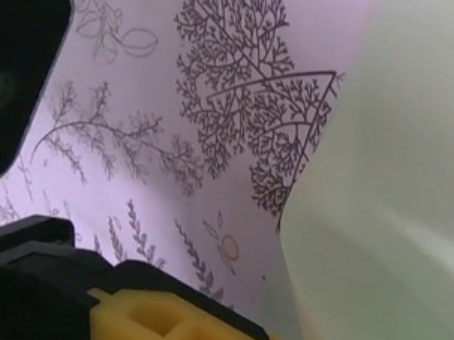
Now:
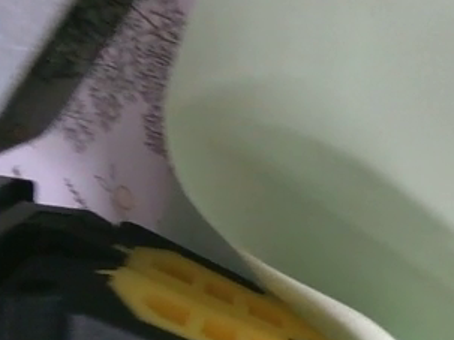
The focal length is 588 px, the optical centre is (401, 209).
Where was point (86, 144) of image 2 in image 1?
[194, 188]
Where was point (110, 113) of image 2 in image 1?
[217, 160]
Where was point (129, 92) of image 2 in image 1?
[237, 142]
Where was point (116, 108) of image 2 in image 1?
[224, 156]
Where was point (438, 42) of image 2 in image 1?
out of view
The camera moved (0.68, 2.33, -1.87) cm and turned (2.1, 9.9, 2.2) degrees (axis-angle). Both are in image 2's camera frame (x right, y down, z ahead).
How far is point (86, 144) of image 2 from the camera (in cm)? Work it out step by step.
Same point in image 1: (194, 188)
Lens distortion: small
With the camera's turn undone = (194, 188) rotated by (-2.1, -9.9, -2.2) degrees = (71, 219)
Parallax in y = 219 - 144 = 75 px
Pixels from centre = 219 - 209 = 10 px
Depth = (focal length * move down - pixels from centre * move ahead) / parallax = (588 * 2.33 - 10 * (-1.87)) / 75 = (1370.04 - (-18.7)) / 75 = 1388.74 / 75 = 18.5 cm
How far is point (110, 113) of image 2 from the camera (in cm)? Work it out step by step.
Same point in image 1: (217, 160)
Lens distortion: small
With the camera's turn undone = (217, 160) rotated by (-2.1, -9.9, -2.2) degrees = (97, 189)
Parallax in y = 189 - 113 = 76 px
Pixels from centre = 189 - 209 = -20 px
Depth = (focal length * move down - pixels from centre * move ahead) / parallax = (588 * 2.33 - (-20) * (-1.87)) / 76 = (1370.04 - 37.4) / 76 = 1332.64 / 76 = 17.5 cm
